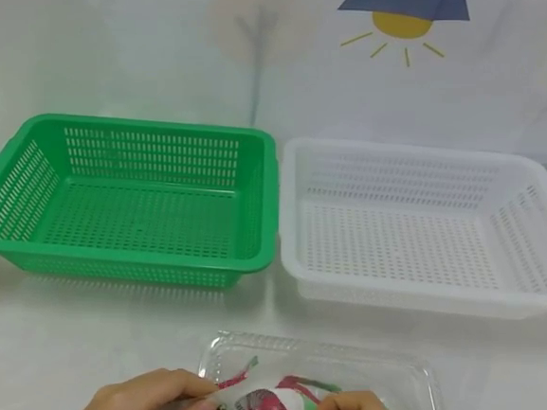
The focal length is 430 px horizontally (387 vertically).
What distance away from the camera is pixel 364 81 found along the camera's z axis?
1.883ft

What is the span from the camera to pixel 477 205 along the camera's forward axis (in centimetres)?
67.8

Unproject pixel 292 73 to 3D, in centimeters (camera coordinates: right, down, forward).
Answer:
(2.1, -18.3, 57.3)

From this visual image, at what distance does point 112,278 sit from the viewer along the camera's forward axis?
52.7 cm

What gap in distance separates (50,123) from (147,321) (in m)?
0.34

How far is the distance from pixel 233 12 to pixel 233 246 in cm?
31.0

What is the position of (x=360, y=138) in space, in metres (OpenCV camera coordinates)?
(0.117, -0.100, 0.629)

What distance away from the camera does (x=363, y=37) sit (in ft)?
1.77

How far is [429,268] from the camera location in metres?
0.60

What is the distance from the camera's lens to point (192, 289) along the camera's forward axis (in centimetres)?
53.1

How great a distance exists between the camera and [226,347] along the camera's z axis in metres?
0.39

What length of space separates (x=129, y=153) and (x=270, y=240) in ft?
0.95

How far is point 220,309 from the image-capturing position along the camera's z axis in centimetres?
51.6

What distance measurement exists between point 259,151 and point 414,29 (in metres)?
0.23

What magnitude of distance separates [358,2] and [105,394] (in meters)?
0.50

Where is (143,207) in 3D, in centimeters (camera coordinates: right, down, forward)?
(-19.2, 0.4, 62.5)

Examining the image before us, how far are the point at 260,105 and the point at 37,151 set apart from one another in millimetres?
316

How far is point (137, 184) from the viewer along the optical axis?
2.113 feet
